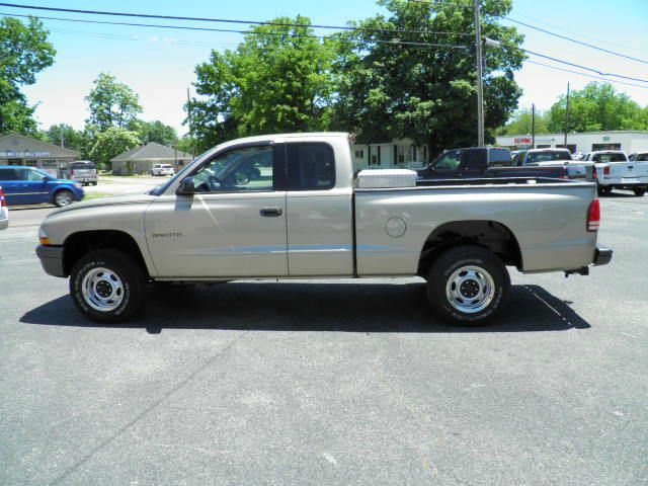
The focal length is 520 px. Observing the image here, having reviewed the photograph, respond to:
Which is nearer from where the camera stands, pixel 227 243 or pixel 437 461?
pixel 437 461

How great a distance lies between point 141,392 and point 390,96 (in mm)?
34728

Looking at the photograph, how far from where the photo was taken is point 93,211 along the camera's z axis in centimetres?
550

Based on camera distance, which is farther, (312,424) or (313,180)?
(313,180)

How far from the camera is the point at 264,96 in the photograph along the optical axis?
41.8 m

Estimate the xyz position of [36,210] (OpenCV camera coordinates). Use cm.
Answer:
(-1144, -131, 2081)

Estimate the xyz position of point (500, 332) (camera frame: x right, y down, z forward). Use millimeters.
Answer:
(1755, 890, 5188)

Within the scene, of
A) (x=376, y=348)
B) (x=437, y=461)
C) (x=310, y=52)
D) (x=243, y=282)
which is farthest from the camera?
(x=310, y=52)

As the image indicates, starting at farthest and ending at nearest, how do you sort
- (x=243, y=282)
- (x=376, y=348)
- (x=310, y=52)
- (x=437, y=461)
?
(x=310, y=52) → (x=243, y=282) → (x=376, y=348) → (x=437, y=461)

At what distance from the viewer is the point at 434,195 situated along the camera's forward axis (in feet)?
16.9

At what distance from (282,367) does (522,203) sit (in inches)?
110

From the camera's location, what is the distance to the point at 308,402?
12.3 ft

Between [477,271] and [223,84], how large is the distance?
175 feet

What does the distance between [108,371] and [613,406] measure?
387 cm

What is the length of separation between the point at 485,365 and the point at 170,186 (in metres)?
3.53

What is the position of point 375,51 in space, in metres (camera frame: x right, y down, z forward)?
(3.68, -13.82, 37.62)

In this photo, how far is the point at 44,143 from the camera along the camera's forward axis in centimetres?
5231

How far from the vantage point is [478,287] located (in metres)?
5.31

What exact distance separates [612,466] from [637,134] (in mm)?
76281

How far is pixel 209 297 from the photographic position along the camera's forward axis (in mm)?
6848

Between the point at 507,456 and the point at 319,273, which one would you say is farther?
the point at 319,273

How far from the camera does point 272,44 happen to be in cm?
4434

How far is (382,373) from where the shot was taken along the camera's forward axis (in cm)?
423
